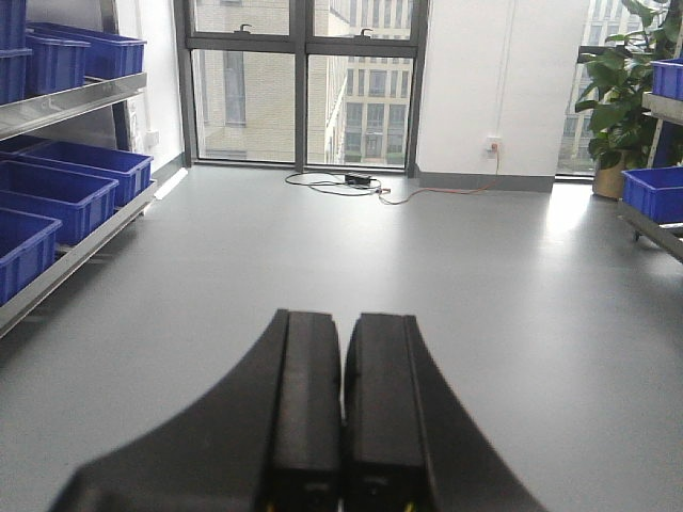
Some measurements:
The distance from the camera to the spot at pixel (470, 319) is 1.9 m.
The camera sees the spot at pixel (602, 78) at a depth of 3.2 m.
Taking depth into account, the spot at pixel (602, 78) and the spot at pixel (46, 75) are 3.1 m apart.
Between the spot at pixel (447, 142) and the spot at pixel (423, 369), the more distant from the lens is the spot at pixel (447, 142).
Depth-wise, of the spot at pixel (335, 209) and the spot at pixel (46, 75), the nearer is the spot at pixel (46, 75).
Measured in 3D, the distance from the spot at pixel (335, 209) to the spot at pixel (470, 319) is 1.3 m.
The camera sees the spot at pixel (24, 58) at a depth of 1.5 m.
